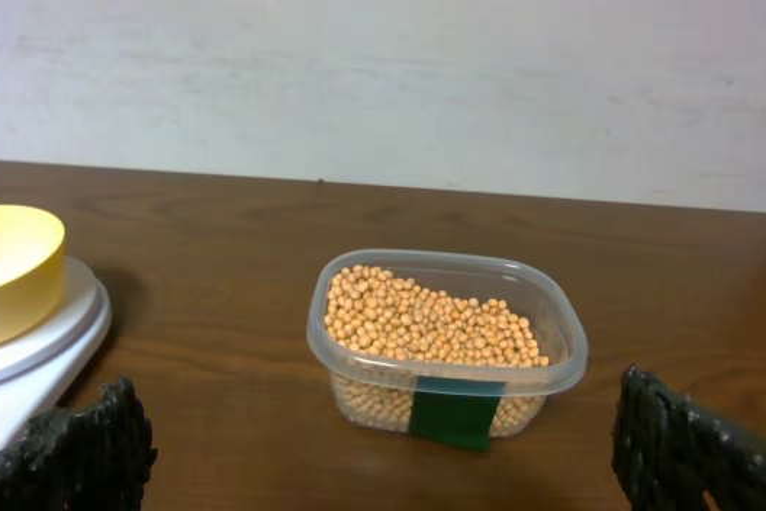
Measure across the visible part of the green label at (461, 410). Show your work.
Actual size ≈ 4.7 cm
Endpoints: (413, 399), (492, 418)
Size in pixels = √((492 - 413)² + (418 - 399)²) = 81 px
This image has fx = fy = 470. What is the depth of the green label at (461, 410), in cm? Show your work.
Distance from the camera = focal length · actual size / size in pixels = 470 · 4.7 / 81 = 27.3 cm
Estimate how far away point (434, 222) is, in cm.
53.5
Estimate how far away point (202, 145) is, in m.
0.587
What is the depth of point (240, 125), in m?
0.574
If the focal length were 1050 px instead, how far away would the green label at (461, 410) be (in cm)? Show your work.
Distance from the camera = focal length · actual size / size in pixels = 1050 · 4.7 / 81 = 60.9 cm
